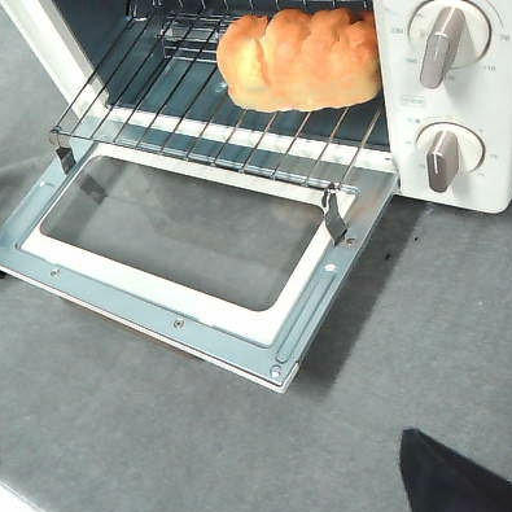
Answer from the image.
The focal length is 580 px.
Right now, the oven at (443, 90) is 25 centimeters from the gripper tips.
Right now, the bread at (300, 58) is 29 centimeters from the gripper tips.
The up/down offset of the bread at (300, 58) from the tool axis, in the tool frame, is 8 centimeters up.
